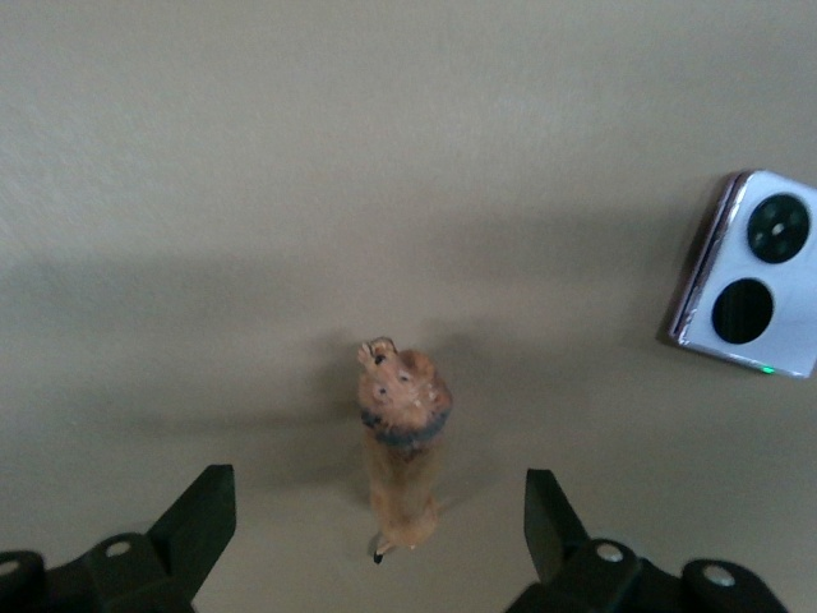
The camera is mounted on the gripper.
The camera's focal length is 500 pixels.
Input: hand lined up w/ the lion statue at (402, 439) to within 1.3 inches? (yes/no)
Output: Yes
